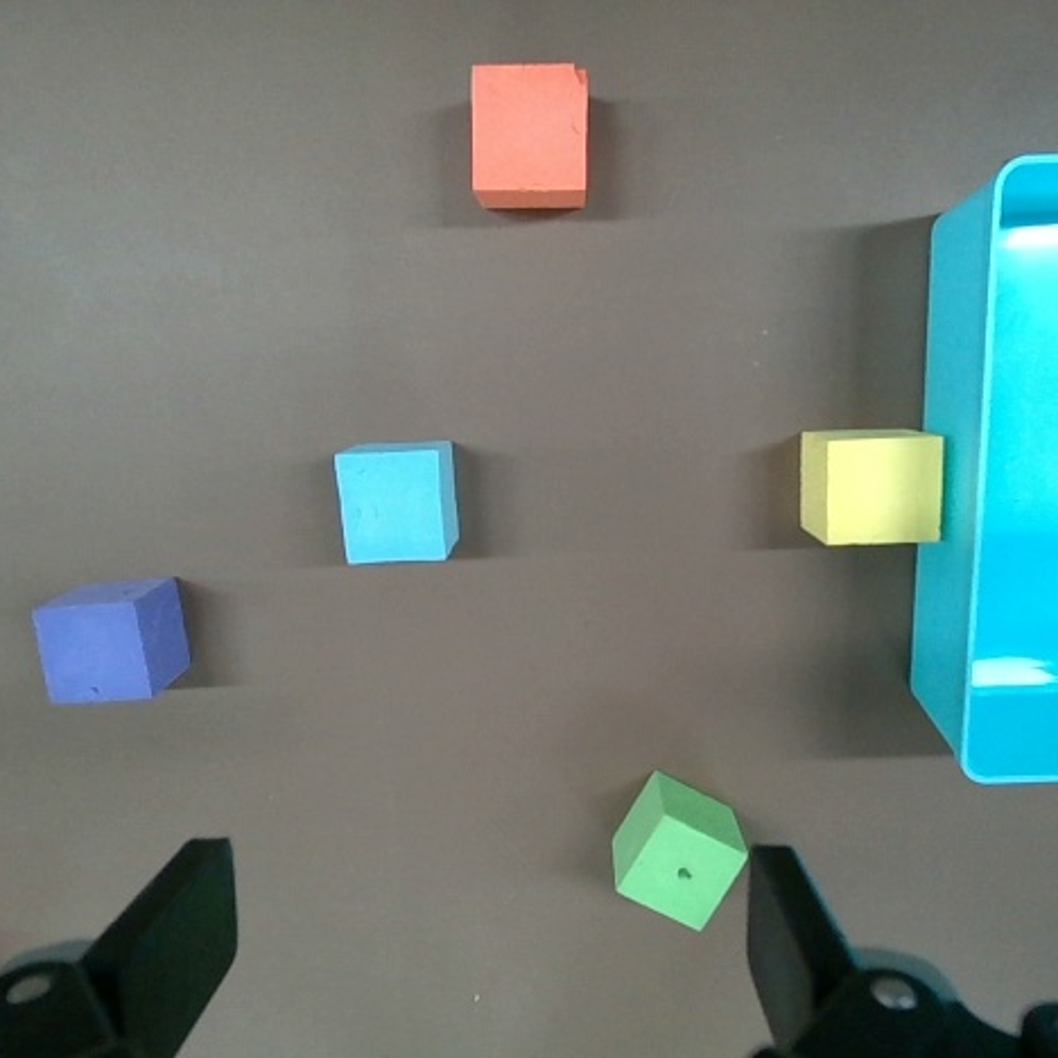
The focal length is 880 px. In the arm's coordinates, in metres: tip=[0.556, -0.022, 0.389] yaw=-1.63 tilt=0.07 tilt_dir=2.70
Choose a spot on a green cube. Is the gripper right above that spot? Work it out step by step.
Green cube: at (679, 853)
Spot straight below the gripper: (549, 530)
Offset right in the image ~ 0.077 m
Offset up in the image ~ -0.189 m
Image right, in the arm's axes = (cos(yaw), sin(yaw)) = (cos(-1.63), sin(-1.63)) = (-0.059, -0.998)
Image up, in the arm's axes = (-sin(yaw), cos(yaw)) = (0.998, -0.059)
Move = offset right * image right + offset up * image up = 0.077 * (-0.059, -0.998) + (-0.189) * (0.998, -0.059) = (-0.193, -0.066) m
Goal = tip + move = (0.556, -0.022) + (-0.193, -0.066) = (0.363, -0.088) m
Distance to move = sqrt((-0.193)**2 + (-0.066)**2) = 0.204 m
Lined up (within 0.02 m)? 0.204 >= 0.02, so no
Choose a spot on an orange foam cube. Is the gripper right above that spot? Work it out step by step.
Orange foam cube: at (530, 107)
Spot straight below the gripper: (549, 530)
Offset right in the image ~ -0.007 m
Offset up in the image ~ 0.229 m
Image right, in the arm's axes = (cos(yaw), sin(yaw)) = (cos(-1.63), sin(-1.63)) = (-0.059, -0.998)
Image up, in the arm's axes = (-sin(yaw), cos(yaw)) = (0.998, -0.059)
Move = offset right * image right + offset up * image up = -0.007 * (-0.059, -0.998) + 0.229 * (0.998, -0.059) = (0.229, -0.007) m
Goal = tip + move = (0.556, -0.022) + (0.229, -0.007) = (0.785, -0.029) m
Distance to move = sqrt(0.229**2 + (-0.007)**2) = 0.229 m
Lined up (within 0.02 m)? 0.229 >= 0.02, so no
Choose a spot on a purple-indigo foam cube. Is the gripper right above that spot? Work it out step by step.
Purple-indigo foam cube: at (111, 638)
Spot straight below the gripper: (549, 530)
Offset right in the image ~ -0.252 m
Offset up in the image ~ -0.052 m
Image right, in the arm's axes = (cos(yaw), sin(yaw)) = (cos(-1.63), sin(-1.63)) = (-0.059, -0.998)
Image up, in the arm's axes = (-sin(yaw), cos(yaw)) = (0.998, -0.059)
Move = offset right * image right + offset up * image up = -0.252 * (-0.059, -0.998) + (-0.052) * (0.998, -0.059) = (-0.037, 0.255) m
Goal = tip + move = (0.556, -0.022) + (-0.037, 0.255) = (0.519, 0.233) m
Distance to move = sqrt((-0.037)**2 + 0.255**2) = 0.258 m
Lined up (within 0.02 m)? 0.258 >= 0.02, so no
